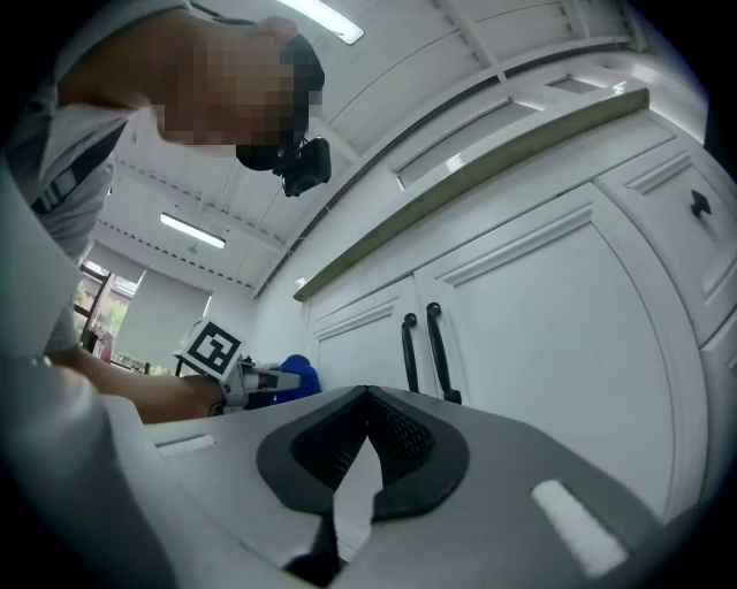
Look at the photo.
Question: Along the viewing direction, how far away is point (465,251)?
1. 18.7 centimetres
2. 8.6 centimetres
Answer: 1

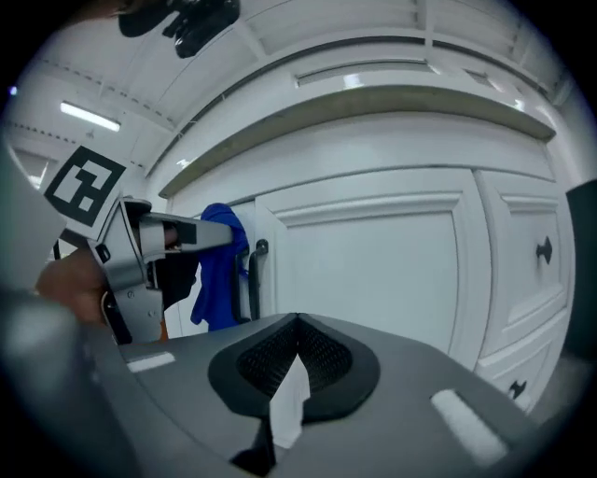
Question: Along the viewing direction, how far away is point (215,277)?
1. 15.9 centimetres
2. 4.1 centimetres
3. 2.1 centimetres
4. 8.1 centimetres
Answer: 1

